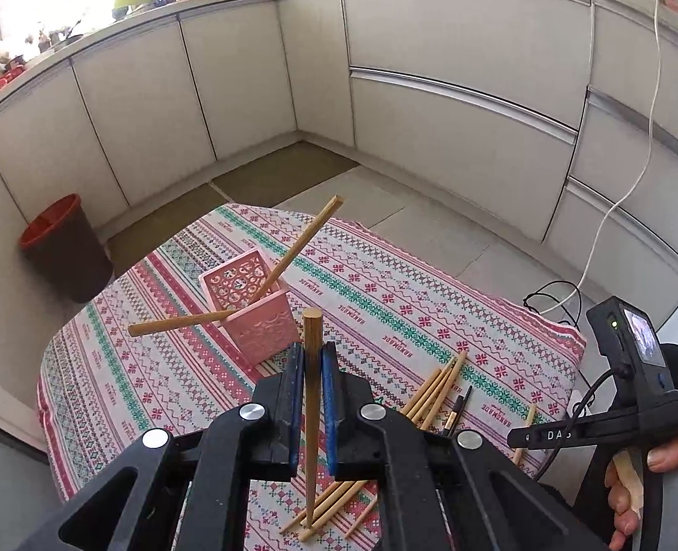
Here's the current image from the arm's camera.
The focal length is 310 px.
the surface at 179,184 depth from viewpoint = 1108 mm.
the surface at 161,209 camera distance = 1096 mm.
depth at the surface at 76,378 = 326 mm.
